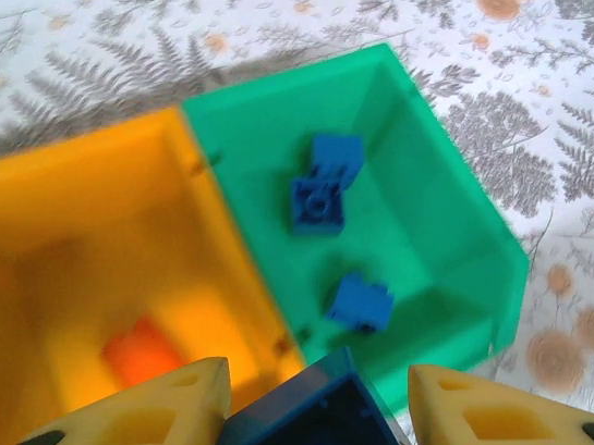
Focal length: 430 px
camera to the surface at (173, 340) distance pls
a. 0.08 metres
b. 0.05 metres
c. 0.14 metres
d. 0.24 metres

d. 0.24 metres

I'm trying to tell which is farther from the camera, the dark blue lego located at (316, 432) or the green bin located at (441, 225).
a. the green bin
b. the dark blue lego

a. the green bin

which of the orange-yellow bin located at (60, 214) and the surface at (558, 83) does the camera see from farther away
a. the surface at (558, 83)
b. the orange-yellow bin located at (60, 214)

a. the surface at (558, 83)

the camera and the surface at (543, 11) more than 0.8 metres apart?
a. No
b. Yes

a. No

